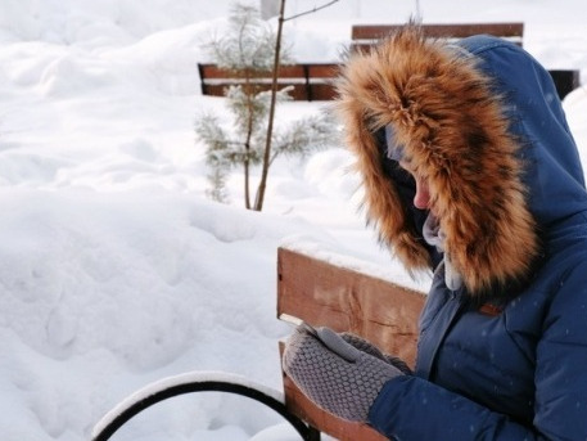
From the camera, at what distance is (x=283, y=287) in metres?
2.81

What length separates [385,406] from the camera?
165 cm

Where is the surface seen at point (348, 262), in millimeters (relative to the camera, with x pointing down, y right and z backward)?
(121, 158, -2494)

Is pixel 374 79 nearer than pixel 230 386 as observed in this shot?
Yes

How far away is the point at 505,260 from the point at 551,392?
239 mm

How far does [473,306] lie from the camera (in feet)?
5.42

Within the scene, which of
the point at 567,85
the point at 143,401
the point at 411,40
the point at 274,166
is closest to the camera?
the point at 411,40

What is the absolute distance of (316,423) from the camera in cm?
251

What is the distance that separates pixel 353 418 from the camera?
1738 millimetres

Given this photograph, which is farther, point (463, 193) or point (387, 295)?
point (387, 295)

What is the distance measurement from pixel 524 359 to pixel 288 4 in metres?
33.8

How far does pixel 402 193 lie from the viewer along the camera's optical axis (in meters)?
2.06

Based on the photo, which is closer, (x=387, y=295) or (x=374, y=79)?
(x=374, y=79)

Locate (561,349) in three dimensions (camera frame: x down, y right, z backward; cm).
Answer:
(21, 44, -140)

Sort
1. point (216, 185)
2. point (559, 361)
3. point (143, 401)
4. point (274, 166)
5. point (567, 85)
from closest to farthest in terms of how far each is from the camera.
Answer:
point (559, 361) < point (143, 401) < point (216, 185) < point (274, 166) < point (567, 85)

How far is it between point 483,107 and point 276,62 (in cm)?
462

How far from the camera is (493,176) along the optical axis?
1514 mm

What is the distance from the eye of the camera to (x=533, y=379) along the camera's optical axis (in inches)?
60.4

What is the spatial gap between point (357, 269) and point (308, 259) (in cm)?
23

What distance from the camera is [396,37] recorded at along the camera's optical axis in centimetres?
169

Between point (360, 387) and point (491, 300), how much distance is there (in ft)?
1.02

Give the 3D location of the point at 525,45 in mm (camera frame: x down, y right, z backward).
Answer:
(-3655, 4863, -18102)

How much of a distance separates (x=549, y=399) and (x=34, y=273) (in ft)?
7.99
